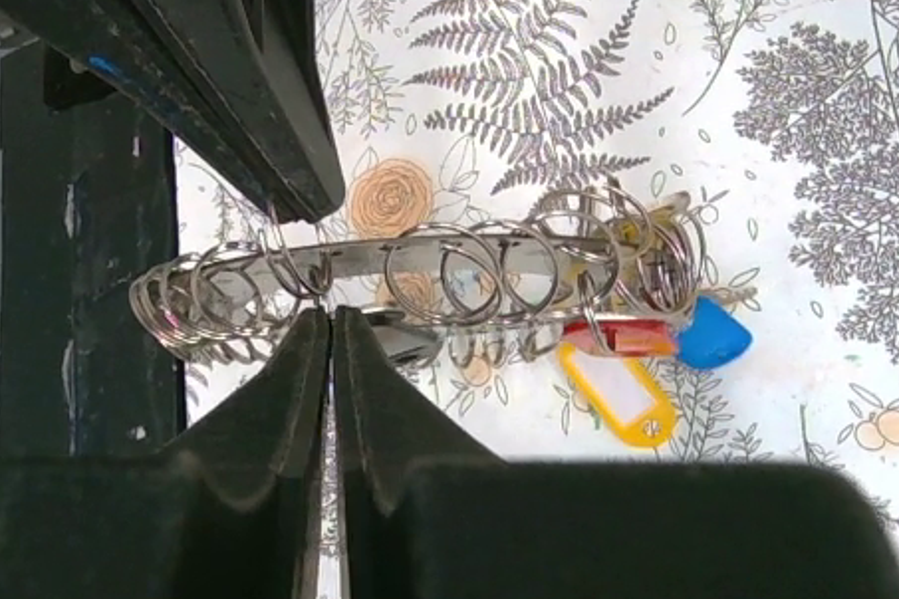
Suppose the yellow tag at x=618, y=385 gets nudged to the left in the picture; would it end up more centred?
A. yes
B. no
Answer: A
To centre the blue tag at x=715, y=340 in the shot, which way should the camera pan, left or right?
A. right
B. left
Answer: A
